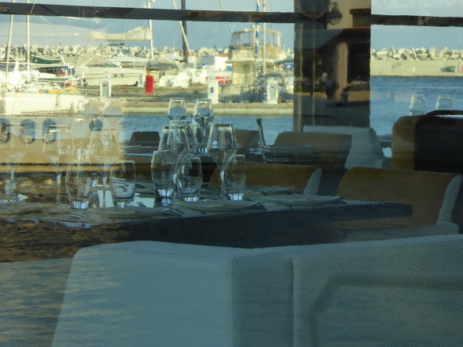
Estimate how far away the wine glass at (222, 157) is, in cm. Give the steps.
Edge pixels: (222, 123), (222, 197)
True size ~ 22.4 cm
Size in the image = 197 - 123 = 74 px
Focal length ~ 2370 px
Distance = focal length * true size / size in the image = 2370 * 22.4 / 74 = 717.4 cm
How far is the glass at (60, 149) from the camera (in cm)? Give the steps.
Edge pixels: (58, 125), (58, 202)
True size ~ 22.5 cm
Size in the image = 202 - 125 = 77 px
Distance = focal length * true size / size in the image = 2370 * 22.5 / 77 = 692.5 cm
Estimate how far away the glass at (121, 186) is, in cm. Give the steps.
Edge pixels: (124, 161), (124, 206)
True size ~ 12.8 cm
Size in the image = 206 - 161 = 45 px
Distance = focal length * true size / size in the image = 2370 * 12.8 / 45 = 674.1 cm
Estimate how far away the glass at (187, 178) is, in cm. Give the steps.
Edge pixels: (190, 155), (190, 201)
True size ~ 13.7 cm
Size in the image = 201 - 155 = 46 px
Distance = focal length * true size / size in the image = 2370 * 13.7 / 46 = 705.8 cm
